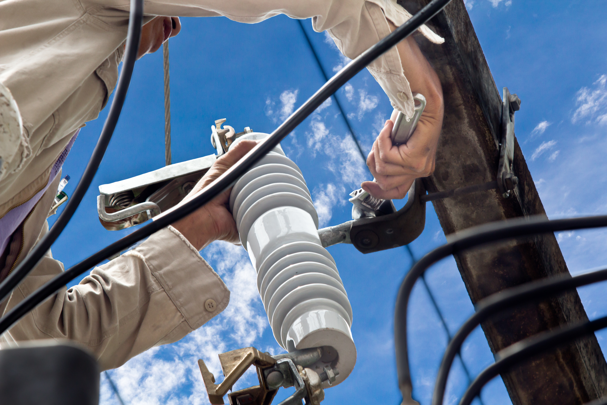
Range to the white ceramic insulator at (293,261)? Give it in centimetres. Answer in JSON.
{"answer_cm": 72.7}
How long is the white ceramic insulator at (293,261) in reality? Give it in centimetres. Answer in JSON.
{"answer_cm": 31.2}
